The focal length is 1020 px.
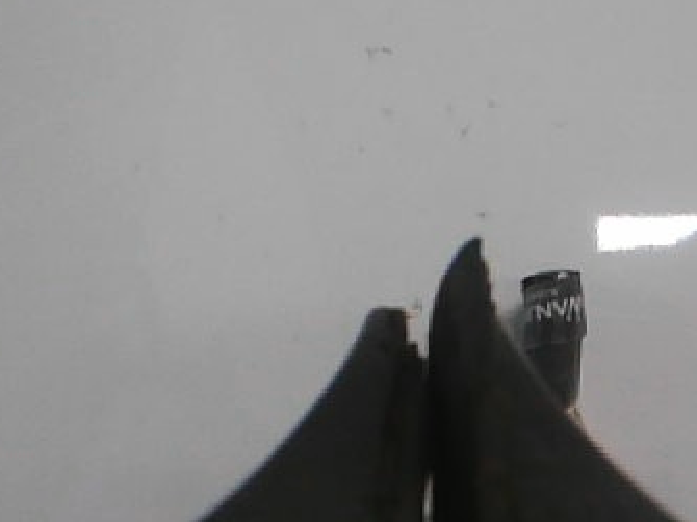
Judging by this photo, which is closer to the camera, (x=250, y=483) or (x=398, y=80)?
(x=250, y=483)

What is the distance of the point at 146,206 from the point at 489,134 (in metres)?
0.13

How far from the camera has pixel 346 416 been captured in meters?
0.10

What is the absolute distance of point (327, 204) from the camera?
366 millimetres

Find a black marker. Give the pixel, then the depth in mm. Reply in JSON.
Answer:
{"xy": [554, 317], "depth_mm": 327}

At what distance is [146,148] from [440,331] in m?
0.28

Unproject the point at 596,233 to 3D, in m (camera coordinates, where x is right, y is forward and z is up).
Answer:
(0.086, 0.350, 0.009)

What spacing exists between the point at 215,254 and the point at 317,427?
280mm

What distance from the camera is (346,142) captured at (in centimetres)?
36.5

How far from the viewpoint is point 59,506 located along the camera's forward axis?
381mm

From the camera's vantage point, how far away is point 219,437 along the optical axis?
372 mm

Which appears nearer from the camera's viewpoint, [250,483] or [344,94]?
[250,483]

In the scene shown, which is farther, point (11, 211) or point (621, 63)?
point (11, 211)

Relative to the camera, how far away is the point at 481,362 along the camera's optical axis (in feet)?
0.34

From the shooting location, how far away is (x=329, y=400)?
0.10 meters

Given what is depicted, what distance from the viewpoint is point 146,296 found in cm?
37.7

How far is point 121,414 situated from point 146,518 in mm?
36

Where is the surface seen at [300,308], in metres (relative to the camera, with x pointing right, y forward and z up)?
(-0.017, 0.367, -0.017)
